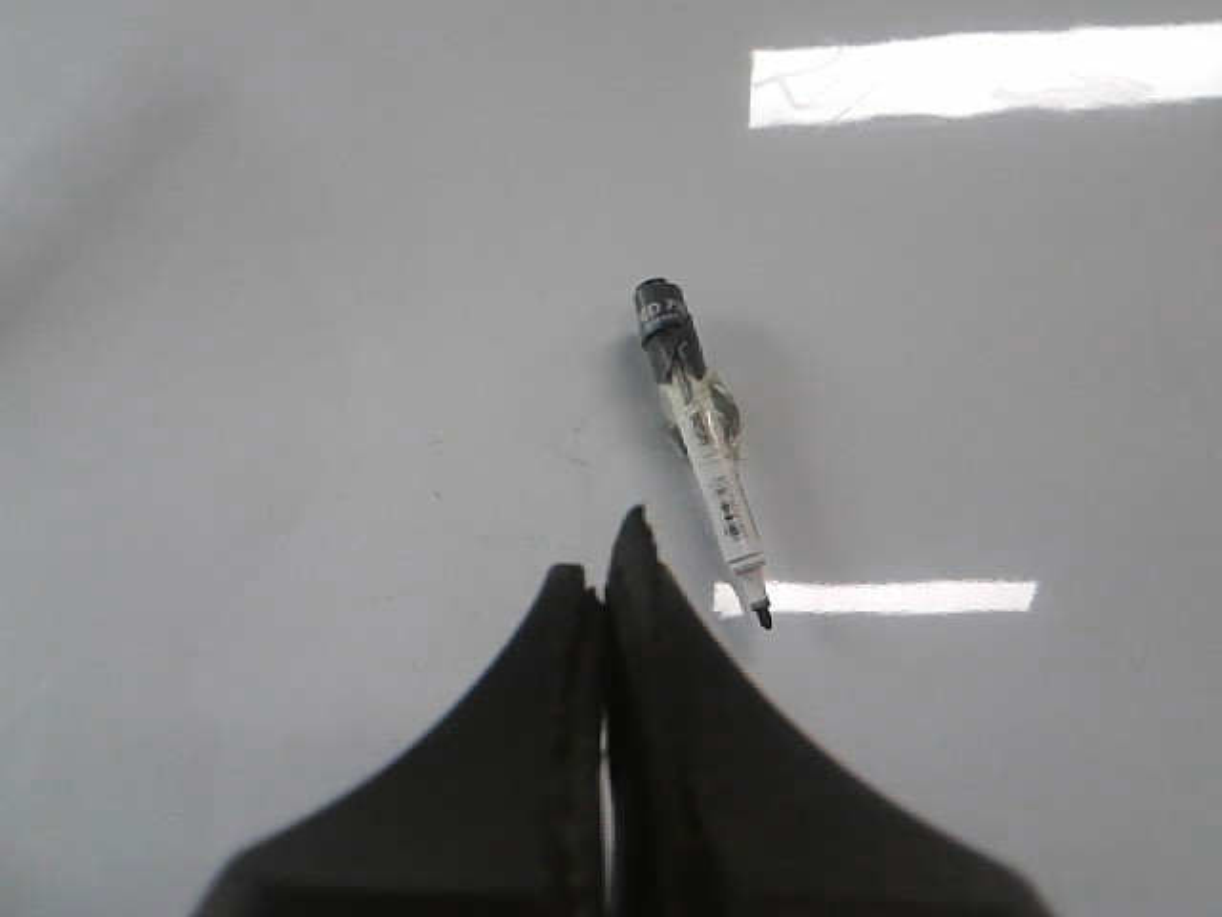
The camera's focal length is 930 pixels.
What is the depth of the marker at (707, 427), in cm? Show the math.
True size ≈ 12.0 cm
Edge pixels: (653, 279), (763, 578)
Size in the image = √((763 − 653)² + (578 − 279)²) = 319 px
Depth = focal length × true size / size in the image = 930 × 12.0 / 319 = 35.0 cm
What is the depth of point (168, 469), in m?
0.38
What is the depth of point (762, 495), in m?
0.37
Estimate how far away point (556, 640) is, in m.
0.10
